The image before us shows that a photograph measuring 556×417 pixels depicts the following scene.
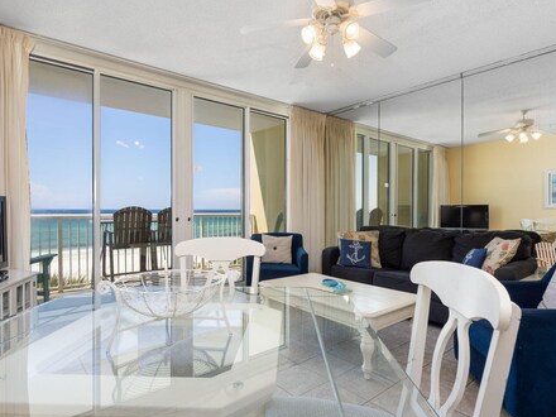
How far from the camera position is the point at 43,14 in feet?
7.87

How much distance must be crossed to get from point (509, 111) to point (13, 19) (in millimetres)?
4674

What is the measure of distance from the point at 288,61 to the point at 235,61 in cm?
52

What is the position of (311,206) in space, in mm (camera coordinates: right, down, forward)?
(489, -30, 4862)

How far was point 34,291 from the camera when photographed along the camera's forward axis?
7.97 feet

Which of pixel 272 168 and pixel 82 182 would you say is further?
pixel 272 168

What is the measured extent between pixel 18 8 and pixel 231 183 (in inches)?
99.9

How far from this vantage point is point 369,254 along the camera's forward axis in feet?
12.7

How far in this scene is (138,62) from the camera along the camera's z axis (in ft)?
10.6

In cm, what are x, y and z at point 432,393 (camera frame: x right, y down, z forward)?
(43, 51, 92)

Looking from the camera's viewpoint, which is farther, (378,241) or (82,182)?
(378,241)

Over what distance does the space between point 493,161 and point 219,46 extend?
10.2 ft

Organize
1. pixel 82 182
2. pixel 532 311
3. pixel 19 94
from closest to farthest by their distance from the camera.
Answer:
pixel 532 311 < pixel 19 94 < pixel 82 182

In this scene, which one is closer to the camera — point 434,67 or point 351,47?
point 351,47

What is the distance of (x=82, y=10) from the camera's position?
93.0 inches

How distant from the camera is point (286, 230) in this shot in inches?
186

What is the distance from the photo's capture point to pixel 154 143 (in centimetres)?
356

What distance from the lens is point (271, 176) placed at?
4.74 metres

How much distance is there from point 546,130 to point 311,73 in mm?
2370

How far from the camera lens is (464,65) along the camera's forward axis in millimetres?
3322

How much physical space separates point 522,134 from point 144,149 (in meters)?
3.98

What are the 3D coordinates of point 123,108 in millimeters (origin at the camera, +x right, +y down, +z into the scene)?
(-1602, -1040, 3403)

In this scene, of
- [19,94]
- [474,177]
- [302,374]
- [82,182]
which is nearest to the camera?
[302,374]
